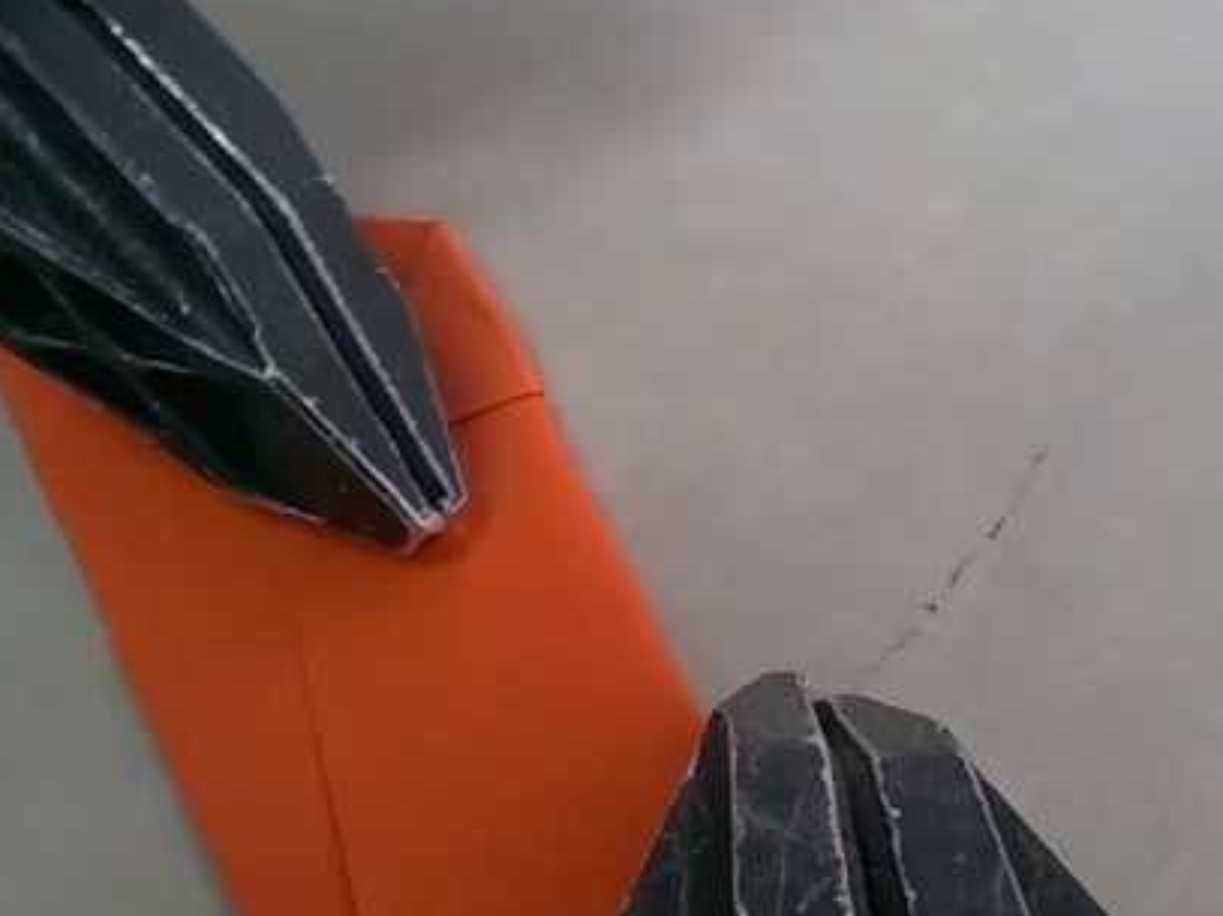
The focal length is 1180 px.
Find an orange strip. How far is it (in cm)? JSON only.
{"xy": [425, 752], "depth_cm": 10.0}
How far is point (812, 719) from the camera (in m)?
0.083
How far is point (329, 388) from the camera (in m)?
0.100
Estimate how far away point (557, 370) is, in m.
0.121
